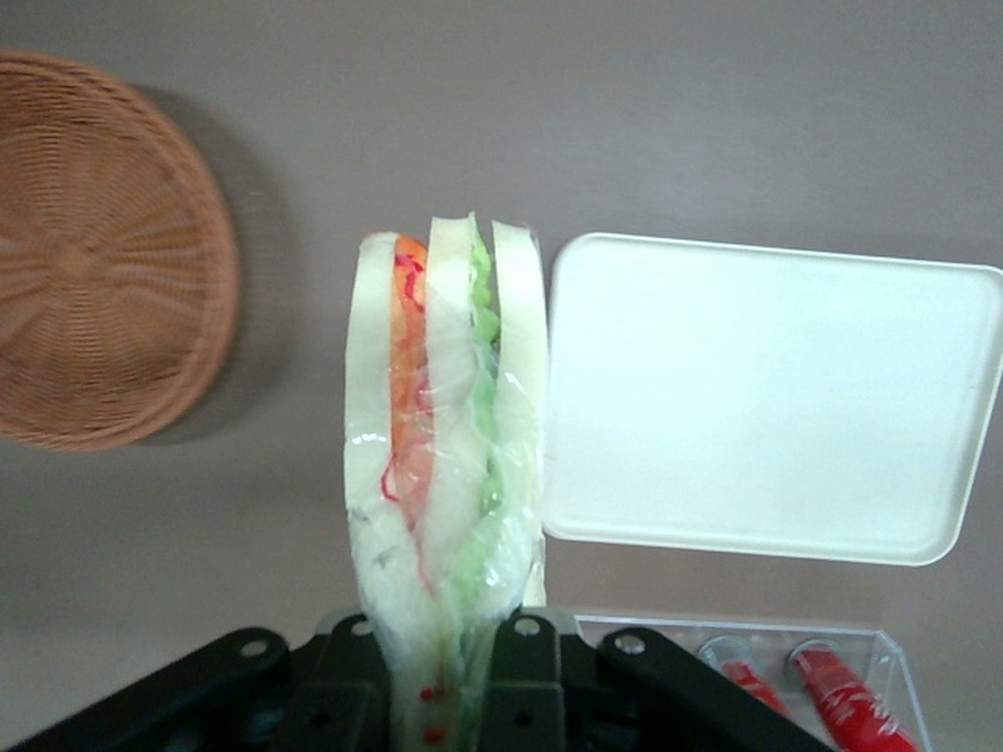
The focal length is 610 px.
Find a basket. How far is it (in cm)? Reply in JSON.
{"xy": [102, 253], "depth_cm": 48.6}
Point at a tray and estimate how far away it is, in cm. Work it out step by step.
Position in the image: (770, 392)
Endpoints: (759, 553), (783, 250)
Size in the image = sqrt((783 - 759)**2 + (553 - 250)**2) = 304 px
Actual size ~ 26.6 cm
Distance from the camera = focal length * actual size / size in the image = 610 * 26.6 / 304 = 53.4 cm
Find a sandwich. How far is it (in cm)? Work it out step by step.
Position in the image: (447, 470)
Endpoints: (345, 481), (542, 483)
Size in the image = sqrt((542 - 345)**2 + (483 - 481)**2) = 197 px
Actual size ~ 3.9 cm
Distance from the camera = focal length * actual size / size in the image = 610 * 3.9 / 197 = 12.1 cm
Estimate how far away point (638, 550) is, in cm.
54.6
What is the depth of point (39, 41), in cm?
46.6
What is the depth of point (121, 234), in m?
0.483
